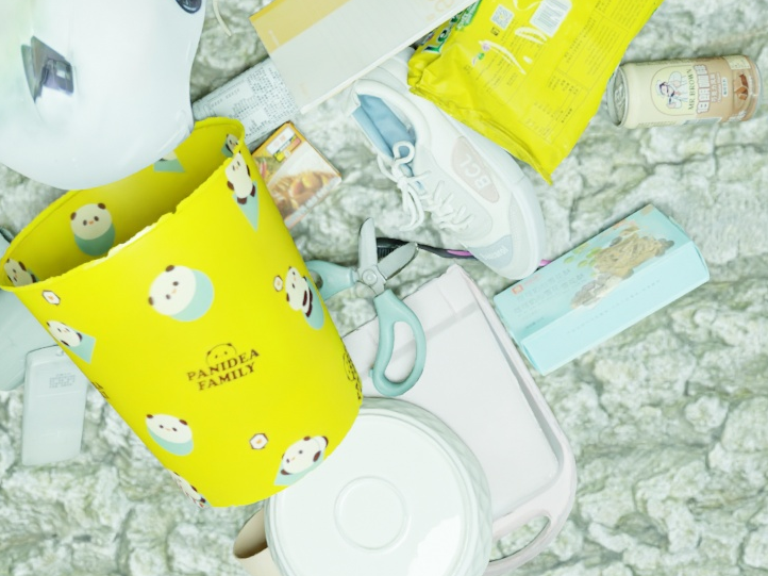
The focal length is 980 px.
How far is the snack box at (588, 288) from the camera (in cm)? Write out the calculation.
Edge pixels: (513, 340), (687, 237)
Physical size: about 18.3 cm
Size in pixels = sqrt((687 - 513)^2 + (340 - 237)^2) = 202 px
Distance = focal length * physical size / size in pixels = 980 * 18.3 / 202 = 88.8 cm
